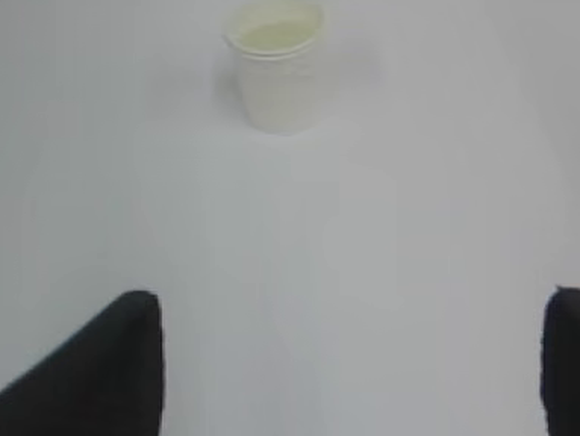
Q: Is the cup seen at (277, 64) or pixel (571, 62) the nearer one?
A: the cup seen at (277, 64)
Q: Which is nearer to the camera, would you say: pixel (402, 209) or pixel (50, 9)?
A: pixel (402, 209)
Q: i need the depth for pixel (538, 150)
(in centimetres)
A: ~52.9cm
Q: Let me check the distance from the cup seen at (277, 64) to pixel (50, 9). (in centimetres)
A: ~27.9cm
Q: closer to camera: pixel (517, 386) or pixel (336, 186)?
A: pixel (517, 386)
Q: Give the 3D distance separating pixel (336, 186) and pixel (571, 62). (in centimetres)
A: ~23.7cm
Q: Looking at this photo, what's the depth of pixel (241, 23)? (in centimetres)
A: ~51.8cm
